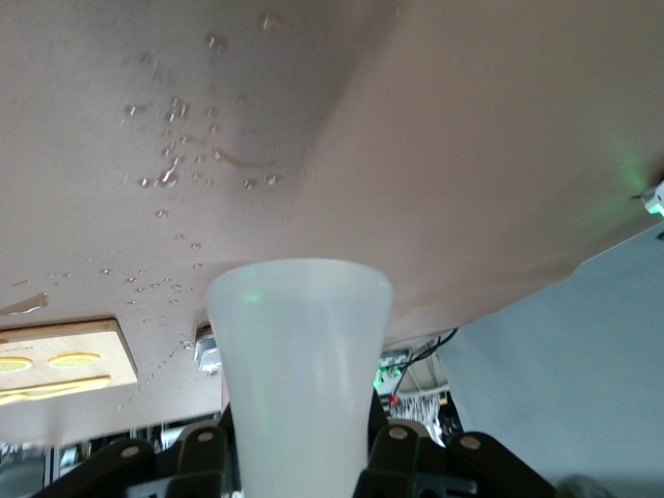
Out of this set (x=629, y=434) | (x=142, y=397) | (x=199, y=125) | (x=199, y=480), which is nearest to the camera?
(x=199, y=480)

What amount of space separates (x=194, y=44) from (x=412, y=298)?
60.3 cm

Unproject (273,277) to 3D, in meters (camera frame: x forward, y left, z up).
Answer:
(0.120, 0.018, -0.008)

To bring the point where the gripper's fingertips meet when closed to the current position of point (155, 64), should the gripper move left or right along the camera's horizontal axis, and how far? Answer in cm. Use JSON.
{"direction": "left", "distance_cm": 7.7}

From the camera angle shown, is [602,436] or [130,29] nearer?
[130,29]

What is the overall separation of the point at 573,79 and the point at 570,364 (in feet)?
4.958

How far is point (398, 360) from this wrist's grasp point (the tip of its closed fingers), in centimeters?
114.8

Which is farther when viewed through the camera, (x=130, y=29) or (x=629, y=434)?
(x=629, y=434)

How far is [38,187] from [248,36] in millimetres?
169

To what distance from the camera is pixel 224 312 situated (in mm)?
128

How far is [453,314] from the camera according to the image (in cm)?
96.7

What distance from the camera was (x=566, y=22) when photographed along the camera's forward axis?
229mm

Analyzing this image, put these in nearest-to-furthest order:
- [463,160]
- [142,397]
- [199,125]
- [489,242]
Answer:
[199,125] < [463,160] < [489,242] < [142,397]

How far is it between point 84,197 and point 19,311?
0.224 meters

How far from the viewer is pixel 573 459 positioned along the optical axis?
4.950ft

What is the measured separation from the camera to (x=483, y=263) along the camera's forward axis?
631 mm

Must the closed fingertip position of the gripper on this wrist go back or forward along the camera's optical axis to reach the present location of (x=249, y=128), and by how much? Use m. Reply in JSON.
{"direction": "forward", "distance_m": 0.085}

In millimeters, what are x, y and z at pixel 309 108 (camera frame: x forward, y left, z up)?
(245, 15, 87)

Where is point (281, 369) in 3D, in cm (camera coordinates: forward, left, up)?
(11.7, 1.5, -3.5)

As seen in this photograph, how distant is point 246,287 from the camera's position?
0.122 m

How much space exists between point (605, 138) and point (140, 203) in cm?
39.8

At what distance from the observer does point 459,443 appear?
107 millimetres

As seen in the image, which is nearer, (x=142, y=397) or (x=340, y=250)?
(x=340, y=250)

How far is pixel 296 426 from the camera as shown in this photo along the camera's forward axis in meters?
0.114

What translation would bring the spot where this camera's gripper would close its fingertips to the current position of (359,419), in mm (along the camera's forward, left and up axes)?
(-41, -18, 8)

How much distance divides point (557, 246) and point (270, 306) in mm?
647

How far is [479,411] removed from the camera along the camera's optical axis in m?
1.957
